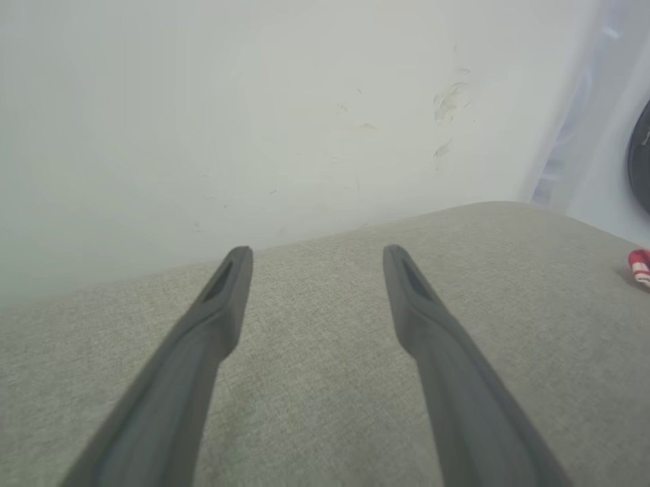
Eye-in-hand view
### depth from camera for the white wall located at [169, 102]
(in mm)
354

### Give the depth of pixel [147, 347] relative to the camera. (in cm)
18.4

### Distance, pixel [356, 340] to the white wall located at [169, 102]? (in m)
0.322

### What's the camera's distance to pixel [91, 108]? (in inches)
12.5

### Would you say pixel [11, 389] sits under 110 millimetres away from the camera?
no

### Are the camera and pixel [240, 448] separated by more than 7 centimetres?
yes

